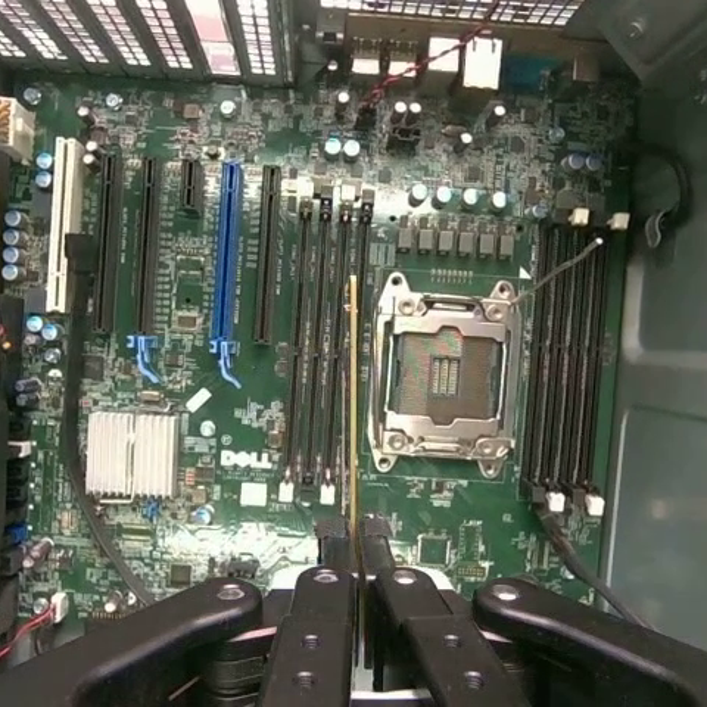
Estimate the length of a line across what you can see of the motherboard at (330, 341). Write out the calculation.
Real size ≈ 30.8 cm
Endpoints: (25, 346), (617, 338)
Size in the image = √((617 − 25)² + (346 − 338)²) = 592 px
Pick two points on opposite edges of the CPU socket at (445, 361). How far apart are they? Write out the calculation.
Real size ≈ 8.4 cm
Endpoints: (439, 456), (450, 295)
Size in the image = √((450 − 439)² + (456 − 295)²) = 161 px
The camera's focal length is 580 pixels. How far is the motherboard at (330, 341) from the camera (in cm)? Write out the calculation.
Distance = focal length × real size / size in the image = 580 × 30.8 / 592 = 30.2 cm
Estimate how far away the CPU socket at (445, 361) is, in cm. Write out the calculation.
Distance = focal length × real size / size in the image = 580 × 8.4 / 161 = 30.3 cm
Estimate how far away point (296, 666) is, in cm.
7.8
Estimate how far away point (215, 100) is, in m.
0.30
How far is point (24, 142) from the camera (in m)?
0.28
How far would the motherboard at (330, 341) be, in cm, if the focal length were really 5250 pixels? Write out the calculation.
Distance = focal length × real size / size in the image = 5250 × 30.8 / 592 = 273.1 cm
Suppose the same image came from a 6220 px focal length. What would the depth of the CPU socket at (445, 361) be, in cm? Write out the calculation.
Distance = focal length × real size / size in the image = 6220 × 8.4 / 161 = 324.5 cm
